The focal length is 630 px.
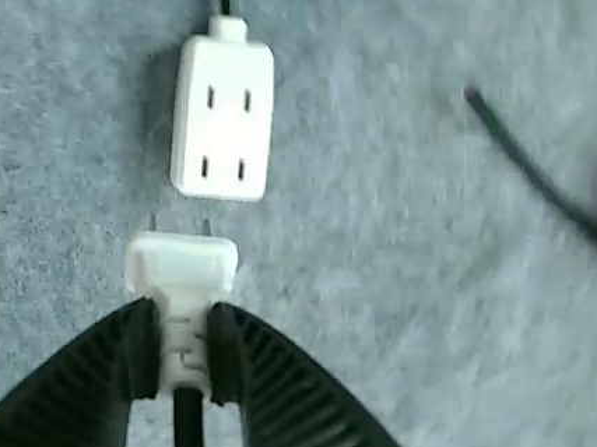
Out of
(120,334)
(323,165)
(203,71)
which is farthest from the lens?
(323,165)

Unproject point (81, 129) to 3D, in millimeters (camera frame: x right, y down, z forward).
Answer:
(-76, -33, 217)

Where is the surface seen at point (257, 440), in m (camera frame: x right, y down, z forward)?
(-0.006, 0.031, 0.092)

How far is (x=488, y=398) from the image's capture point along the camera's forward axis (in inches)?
11.83

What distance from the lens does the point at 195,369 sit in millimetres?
123

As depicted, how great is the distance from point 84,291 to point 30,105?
0.227 feet

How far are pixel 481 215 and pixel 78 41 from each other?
18.1cm

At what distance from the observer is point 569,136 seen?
297 millimetres

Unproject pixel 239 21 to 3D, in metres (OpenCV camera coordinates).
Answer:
(-0.020, -0.070, 0.216)

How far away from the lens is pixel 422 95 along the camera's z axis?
0.869 ft

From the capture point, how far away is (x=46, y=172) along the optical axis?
0.22m

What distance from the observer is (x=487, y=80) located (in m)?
0.28

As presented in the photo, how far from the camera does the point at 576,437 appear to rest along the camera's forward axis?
0.32 m

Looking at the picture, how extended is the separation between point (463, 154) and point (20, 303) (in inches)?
7.38

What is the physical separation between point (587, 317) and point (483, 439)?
0.250ft

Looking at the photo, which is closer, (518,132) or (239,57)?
(239,57)

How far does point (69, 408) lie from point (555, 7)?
0.27m

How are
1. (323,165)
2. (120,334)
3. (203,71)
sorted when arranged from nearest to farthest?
(120,334) < (203,71) < (323,165)

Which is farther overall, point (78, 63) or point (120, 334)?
point (78, 63)

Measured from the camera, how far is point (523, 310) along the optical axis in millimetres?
301

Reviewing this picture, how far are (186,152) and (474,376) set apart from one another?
0.17 meters

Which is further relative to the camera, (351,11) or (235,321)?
(351,11)

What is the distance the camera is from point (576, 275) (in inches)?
12.12
